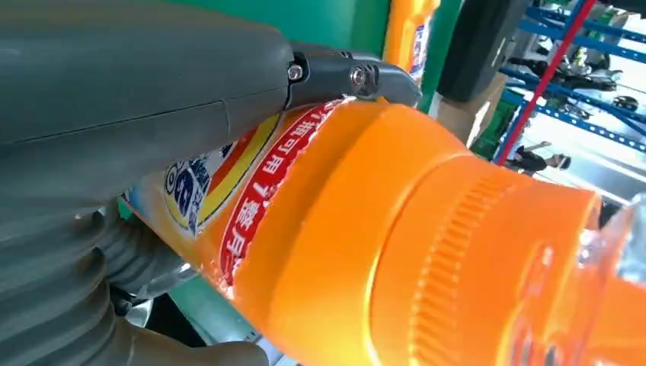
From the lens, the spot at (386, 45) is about 579 mm away.
